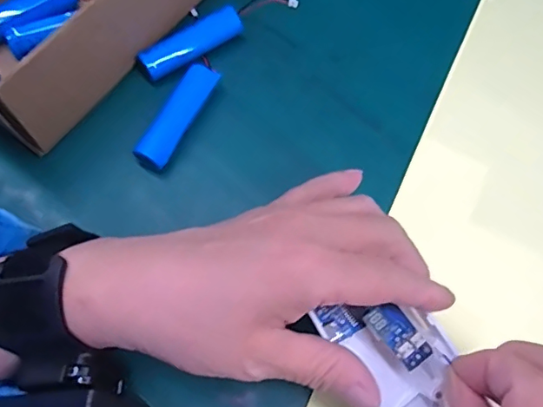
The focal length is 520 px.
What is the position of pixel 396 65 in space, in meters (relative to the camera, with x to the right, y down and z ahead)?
(0.083, -0.091, 0.345)

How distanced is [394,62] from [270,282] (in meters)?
0.213

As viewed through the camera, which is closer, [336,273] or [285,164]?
[336,273]

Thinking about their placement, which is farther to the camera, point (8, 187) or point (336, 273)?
point (8, 187)

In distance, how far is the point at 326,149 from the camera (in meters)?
0.319

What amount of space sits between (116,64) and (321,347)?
0.199 m

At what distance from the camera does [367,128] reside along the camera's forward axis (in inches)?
12.76

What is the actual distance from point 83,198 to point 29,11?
12.1 centimetres

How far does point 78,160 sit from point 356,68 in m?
0.185

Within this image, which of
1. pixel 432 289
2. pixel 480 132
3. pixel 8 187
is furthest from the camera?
pixel 480 132

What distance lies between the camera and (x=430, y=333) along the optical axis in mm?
245

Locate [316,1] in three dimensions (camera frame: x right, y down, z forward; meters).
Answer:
(0.031, -0.141, 0.362)

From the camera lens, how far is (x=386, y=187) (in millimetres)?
309

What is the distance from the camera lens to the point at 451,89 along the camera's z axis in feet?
1.097

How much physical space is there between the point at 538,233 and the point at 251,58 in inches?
8.00

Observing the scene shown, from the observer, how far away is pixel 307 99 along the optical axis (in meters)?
0.331

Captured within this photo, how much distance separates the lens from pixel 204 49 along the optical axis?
321 millimetres

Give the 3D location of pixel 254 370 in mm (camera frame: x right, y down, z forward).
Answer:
(-7, 64, 200)

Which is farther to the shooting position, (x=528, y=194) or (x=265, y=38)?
(x=265, y=38)

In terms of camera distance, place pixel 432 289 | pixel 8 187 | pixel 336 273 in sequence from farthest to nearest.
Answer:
pixel 8 187, pixel 432 289, pixel 336 273

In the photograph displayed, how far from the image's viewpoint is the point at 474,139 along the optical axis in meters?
0.322

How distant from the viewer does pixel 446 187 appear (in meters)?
0.309

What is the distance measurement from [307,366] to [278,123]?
0.164 metres
